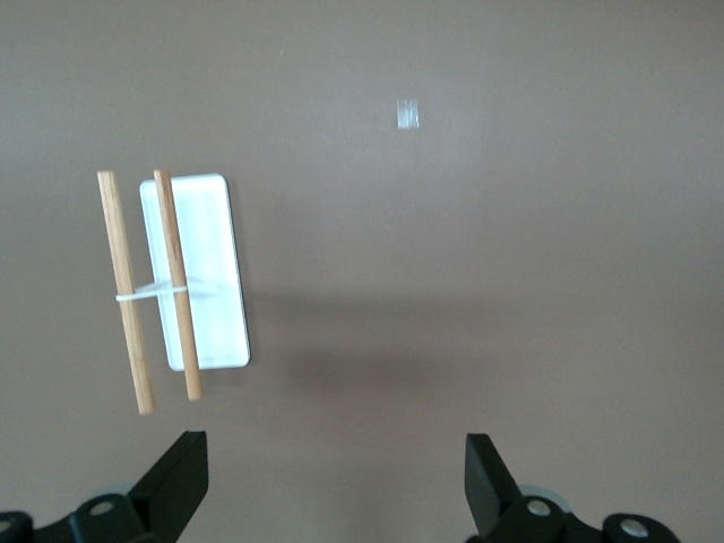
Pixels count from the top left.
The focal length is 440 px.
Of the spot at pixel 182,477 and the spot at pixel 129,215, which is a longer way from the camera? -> The spot at pixel 129,215 is further.
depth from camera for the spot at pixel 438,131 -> 51.6 centimeters from the camera.
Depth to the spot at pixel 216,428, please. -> Approximately 58.4 centimeters.
